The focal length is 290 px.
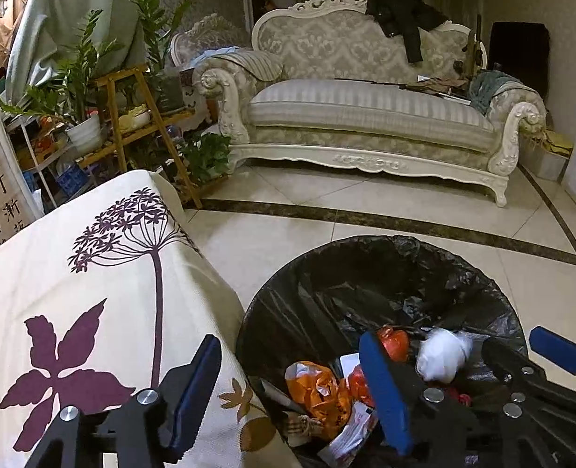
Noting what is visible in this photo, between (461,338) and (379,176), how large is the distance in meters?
1.401

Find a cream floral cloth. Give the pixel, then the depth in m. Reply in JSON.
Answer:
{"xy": [52, 309], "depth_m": 0.166}

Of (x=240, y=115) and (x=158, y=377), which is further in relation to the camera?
(x=240, y=115)

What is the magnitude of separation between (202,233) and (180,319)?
113.4cm

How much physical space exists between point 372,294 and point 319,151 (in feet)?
3.996

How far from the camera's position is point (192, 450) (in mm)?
96

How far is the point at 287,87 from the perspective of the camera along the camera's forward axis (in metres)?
1.350

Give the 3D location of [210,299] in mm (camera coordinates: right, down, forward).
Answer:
(-52, 42, 182)

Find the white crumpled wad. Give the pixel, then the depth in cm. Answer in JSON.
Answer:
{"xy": [442, 358], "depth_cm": 20.6}

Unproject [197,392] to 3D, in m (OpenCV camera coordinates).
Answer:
(-0.029, 0.049, 0.077)

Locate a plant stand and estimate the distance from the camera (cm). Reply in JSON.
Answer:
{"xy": [131, 118], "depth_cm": 97.2}

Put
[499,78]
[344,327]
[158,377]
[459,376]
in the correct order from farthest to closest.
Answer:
1. [499,78]
2. [344,327]
3. [459,376]
4. [158,377]

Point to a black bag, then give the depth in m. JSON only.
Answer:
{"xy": [384, 262], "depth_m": 0.321}

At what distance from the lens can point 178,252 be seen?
20.3cm

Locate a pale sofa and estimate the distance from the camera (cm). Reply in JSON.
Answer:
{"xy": [370, 113], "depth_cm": 122.6}

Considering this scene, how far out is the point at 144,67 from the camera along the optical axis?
899mm

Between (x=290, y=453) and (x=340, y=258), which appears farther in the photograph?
(x=340, y=258)

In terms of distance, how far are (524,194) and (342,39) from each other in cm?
156.9

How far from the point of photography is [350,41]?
1541mm

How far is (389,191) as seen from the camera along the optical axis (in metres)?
1.408

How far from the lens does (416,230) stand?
1.179 m

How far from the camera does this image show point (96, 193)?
31.1cm
